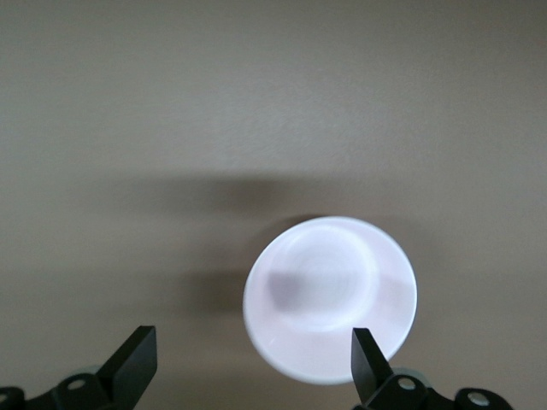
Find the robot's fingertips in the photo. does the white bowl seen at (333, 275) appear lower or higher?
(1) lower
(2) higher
(2) higher

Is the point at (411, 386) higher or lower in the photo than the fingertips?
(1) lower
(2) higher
(1) lower

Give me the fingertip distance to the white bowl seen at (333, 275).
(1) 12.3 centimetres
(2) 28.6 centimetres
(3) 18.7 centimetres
(1) 12.3 centimetres

